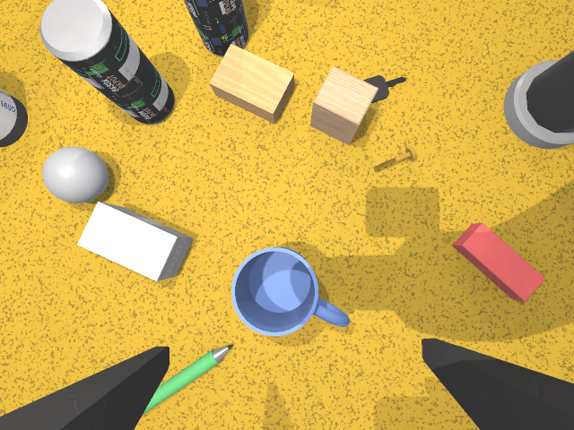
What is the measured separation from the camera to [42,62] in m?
0.380

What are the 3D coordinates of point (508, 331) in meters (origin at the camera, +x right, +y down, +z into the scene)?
(0.225, 0.119, 0.339)

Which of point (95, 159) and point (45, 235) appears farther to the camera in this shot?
point (45, 235)

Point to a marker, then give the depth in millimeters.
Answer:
(186,375), 330 millimeters

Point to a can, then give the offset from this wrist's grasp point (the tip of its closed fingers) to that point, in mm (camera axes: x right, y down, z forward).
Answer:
(106,57), offset (-139, -171, 121)

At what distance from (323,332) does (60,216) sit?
0.309 m

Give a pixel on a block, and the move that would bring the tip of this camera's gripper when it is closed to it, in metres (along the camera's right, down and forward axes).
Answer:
(134, 241), offset (-0.145, -0.028, 0.181)

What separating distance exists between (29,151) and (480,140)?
0.494 meters

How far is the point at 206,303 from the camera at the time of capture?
0.350 meters

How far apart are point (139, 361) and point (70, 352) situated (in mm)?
317

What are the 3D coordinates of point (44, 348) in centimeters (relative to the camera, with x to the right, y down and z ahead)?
(-25.5, 14.0, 35.0)

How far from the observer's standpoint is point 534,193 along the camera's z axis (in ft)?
1.152

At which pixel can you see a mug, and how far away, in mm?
(280, 293), 345 mm

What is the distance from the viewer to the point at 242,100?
0.344 meters

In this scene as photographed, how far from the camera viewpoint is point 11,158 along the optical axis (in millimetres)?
371

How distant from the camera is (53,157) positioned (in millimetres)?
314

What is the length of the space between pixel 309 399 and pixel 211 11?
0.383m

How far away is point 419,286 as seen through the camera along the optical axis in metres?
0.346

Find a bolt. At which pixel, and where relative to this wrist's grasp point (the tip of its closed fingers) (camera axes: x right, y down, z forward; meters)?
(408, 154), offset (0.123, -0.116, 0.220)

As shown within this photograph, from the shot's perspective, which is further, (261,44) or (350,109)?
(261,44)

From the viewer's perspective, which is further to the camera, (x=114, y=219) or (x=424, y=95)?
(x=424, y=95)

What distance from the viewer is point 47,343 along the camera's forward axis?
0.351 m
